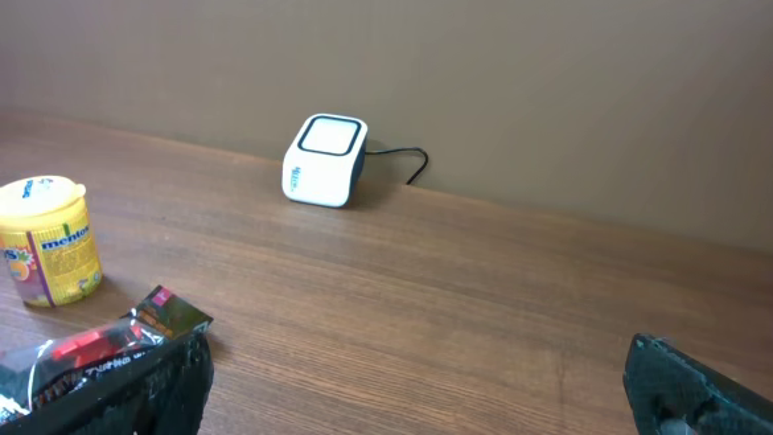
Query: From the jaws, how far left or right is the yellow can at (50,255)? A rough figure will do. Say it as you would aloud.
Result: Left: twenty-eight centimetres
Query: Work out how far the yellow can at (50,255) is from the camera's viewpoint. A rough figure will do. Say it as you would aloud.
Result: Thirty-two centimetres
